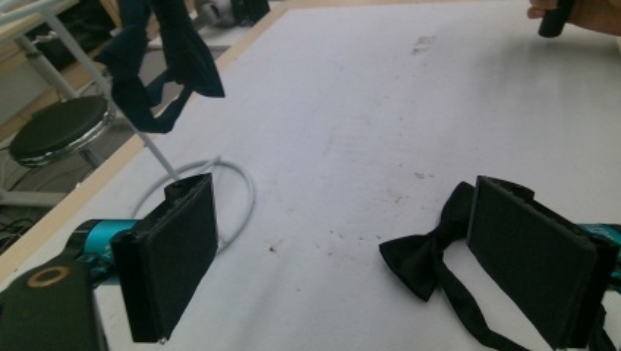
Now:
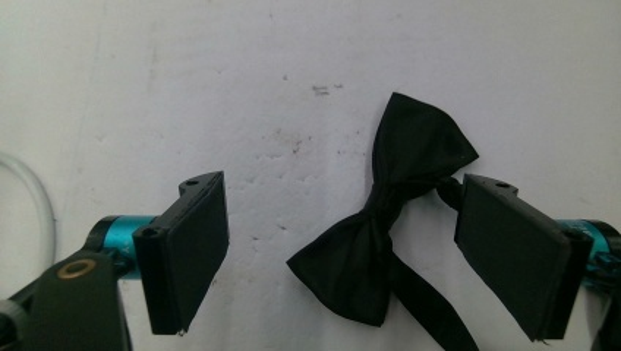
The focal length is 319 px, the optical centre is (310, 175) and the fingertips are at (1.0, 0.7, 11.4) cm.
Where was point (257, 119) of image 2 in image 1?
[379, 181]
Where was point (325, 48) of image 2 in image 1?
[428, 156]
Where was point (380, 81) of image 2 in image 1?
[456, 178]
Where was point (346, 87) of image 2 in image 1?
[435, 177]
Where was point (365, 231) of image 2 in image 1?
[427, 243]
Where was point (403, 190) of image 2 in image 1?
[458, 228]
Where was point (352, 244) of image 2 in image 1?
[417, 249]
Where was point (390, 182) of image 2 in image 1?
[450, 220]
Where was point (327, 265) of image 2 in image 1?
[399, 257]
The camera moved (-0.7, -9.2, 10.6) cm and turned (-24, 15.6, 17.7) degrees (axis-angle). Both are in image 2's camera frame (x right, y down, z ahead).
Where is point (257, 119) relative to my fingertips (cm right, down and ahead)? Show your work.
Match in image 1: (379, 181)
Lens distortion: small
Without the rotation = (379, 181) rotated by (24, -15.6, -17.7) degrees = (270, 33)
Disparity in y = 33 - 119 = -86 px
Pixels from centre = 33 - 175 = -142 px
Depth = (focal length * move down - pixels from centre * move ahead) / disparity = (319 * (-9.2) - (-142) * 10.6) / (-86) = (-2934.8 - (-1505.2)) / (-86) = -1429.6 / (-86) = 16.6 cm
Right of the camera = (x - centre x) * depth / focal length = (257 - 310) * 16.6 / 319 = -2.8 cm
Down from the camera = (y - centre y) * depth / focal length = (119 - 175) * 16.6 / 319 = -2.9 cm
Offset = (right, down, depth) - fingertips = (-2.8, -2.9, 16.6) - (1.0, 0.7, 11.4) = (-3.8, -3.6, 5.2) cm
Is that point where the fingertips would close? no
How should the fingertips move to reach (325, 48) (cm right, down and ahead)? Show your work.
Match in image 1: (428, 156)
Lens distortion: small
Without the rotation = (428, 156) rotated by (24, -15.6, -17.7) degrees = (312, -9)
Disparity in y = -9 - 48 = -57 px
Pixels from centre = -9 - 175 = -184 px
Depth = (focal length * move down - pixels from centre * move ahead) / disparity = (319 * (-9.2) - (-184) * 10.6) / (-57) = (-2934.8 - (-1950.4)) / (-57) = -984.4 / (-57) = 17.3 cm
Right of the camera = (x - centre x) * depth / focal length = (325 - 310) * 17.3 / 319 = 0.8 cm
Down from the camera = (y - centre y) * depth / focal length = (48 - 175) * 17.3 / 319 = -6.9 cm
Offset = (right, down, depth) - fingertips = (0.8, -6.9, 17.3) - (1.0, 0.7, 11.4) = (-0.2, -7.6, 5.9) cm
Is that point where the fingertips would close? no
